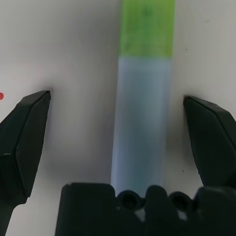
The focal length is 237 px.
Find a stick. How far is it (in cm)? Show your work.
Pixel: (144, 93)
Opposite edges: (117, 88), (169, 92)
Apparent size = √((169 − 117)² + (92 − 88)²) = 52 px
Real size ≈ 2.5 cm
Depth = focal length × real size / apparent size = 237 × 2.5 / 52 = 11.4 cm
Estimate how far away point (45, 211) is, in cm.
12.2
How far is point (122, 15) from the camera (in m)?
0.111
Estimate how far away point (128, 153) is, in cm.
11.1
